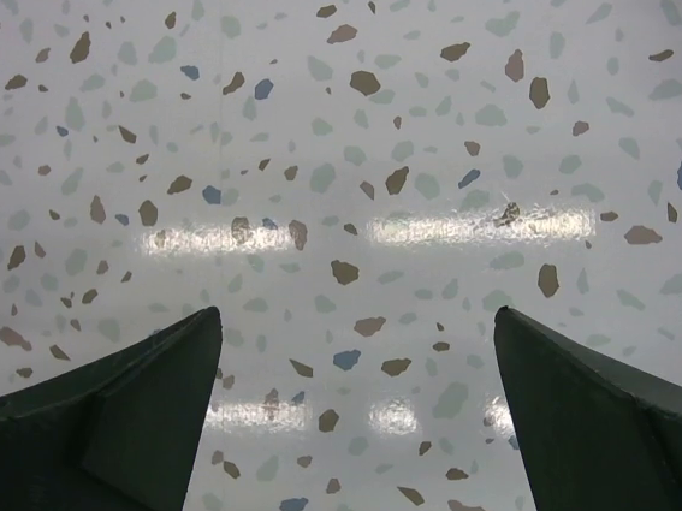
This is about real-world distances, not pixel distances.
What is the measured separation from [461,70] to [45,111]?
0.307 meters

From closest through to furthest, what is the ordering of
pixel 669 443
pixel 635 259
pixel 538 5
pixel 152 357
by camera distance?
pixel 669 443 < pixel 152 357 < pixel 635 259 < pixel 538 5

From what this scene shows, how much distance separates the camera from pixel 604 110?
11.33 inches

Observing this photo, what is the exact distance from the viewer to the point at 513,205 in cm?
29.5

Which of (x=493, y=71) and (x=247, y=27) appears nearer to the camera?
(x=493, y=71)

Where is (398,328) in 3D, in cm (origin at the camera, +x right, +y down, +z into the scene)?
(3.7, 4.7, 30.3)

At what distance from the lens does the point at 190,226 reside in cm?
33.5

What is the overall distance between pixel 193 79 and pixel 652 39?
0.304 metres

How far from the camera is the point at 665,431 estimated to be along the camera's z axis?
0.064 meters

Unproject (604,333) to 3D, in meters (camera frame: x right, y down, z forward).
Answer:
(0.160, 0.048, 0.279)

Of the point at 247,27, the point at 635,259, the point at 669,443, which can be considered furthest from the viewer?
the point at 247,27

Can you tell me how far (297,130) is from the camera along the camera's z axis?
1.066 feet

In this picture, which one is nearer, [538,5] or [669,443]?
[669,443]

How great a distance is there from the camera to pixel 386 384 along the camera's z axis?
302mm

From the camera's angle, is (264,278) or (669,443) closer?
(669,443)

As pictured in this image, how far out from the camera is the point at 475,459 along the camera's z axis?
0.288 m

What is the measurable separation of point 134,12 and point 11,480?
376mm

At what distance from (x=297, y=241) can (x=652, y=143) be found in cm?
23.1

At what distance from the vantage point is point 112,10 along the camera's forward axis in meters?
0.359

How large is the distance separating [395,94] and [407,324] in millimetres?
151

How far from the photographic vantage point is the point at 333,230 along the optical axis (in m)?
0.315

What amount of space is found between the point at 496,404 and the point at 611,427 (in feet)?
0.734

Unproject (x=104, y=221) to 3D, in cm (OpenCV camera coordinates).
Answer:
(-17.1, -2.4, 34.8)
